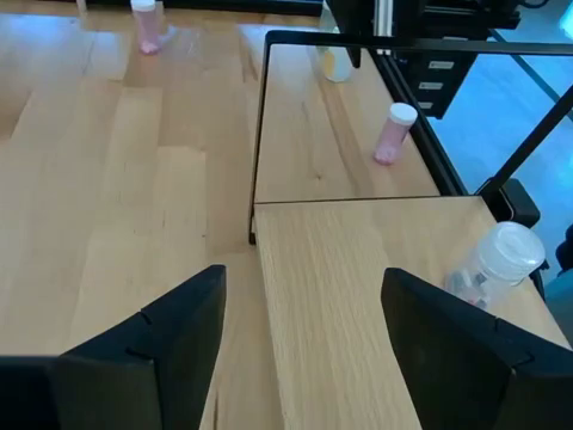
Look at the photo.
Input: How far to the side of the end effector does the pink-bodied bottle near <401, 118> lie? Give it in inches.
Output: Right: 4.4 in.
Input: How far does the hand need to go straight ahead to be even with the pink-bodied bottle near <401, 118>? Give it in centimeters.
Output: 27.9 cm.
